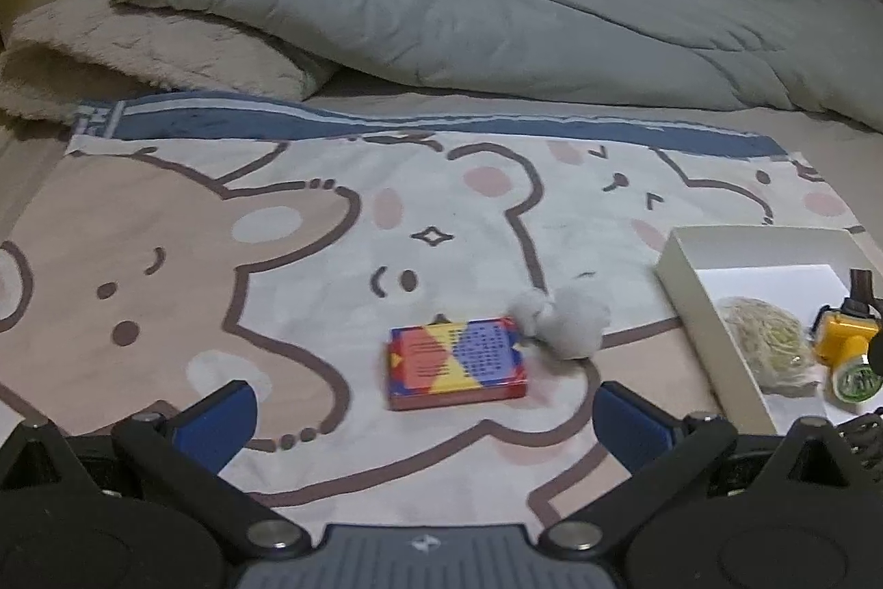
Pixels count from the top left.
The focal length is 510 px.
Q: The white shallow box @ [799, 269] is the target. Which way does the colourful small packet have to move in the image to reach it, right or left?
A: right
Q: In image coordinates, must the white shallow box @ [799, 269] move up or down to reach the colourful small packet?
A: down
